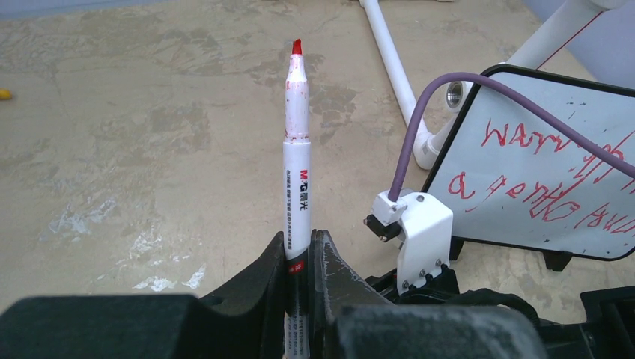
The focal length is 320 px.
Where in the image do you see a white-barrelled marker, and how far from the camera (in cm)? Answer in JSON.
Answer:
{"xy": [296, 187], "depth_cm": 11.4}

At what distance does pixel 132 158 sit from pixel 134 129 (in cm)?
4.5

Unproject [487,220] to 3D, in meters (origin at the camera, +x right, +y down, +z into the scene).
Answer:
(0.194, 0.045, 0.378)

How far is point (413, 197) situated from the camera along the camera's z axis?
0.256 metres

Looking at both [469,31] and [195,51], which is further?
[469,31]

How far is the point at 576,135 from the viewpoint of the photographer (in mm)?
263

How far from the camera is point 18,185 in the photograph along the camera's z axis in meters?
0.362

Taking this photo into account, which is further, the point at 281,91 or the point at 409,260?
the point at 281,91

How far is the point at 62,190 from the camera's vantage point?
14.49 inches

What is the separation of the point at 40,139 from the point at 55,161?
0.126ft

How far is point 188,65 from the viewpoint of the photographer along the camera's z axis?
47.5cm

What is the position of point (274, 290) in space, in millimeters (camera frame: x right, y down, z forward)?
(-12, 26, 78)

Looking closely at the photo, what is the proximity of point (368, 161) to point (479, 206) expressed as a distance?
0.511 ft

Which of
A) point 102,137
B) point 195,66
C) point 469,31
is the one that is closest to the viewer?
point 102,137

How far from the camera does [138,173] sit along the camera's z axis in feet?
1.283

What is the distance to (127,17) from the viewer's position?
0.496m

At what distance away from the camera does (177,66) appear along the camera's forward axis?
470 millimetres

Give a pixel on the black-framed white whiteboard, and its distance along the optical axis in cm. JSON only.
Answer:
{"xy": [599, 112], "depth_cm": 28.8}

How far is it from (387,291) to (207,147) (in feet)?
0.972
